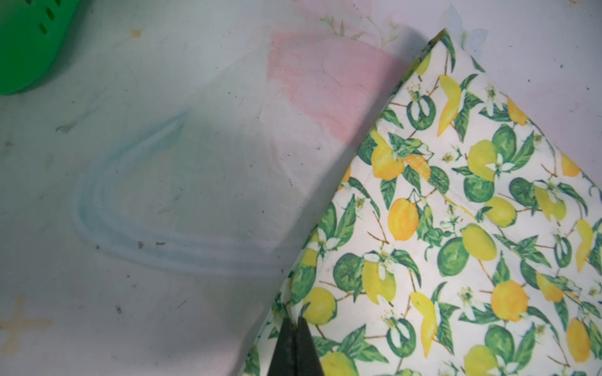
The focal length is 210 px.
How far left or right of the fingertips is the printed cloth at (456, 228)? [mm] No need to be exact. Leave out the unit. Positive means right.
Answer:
+104
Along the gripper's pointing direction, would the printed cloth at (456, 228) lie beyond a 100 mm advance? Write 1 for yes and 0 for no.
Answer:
0
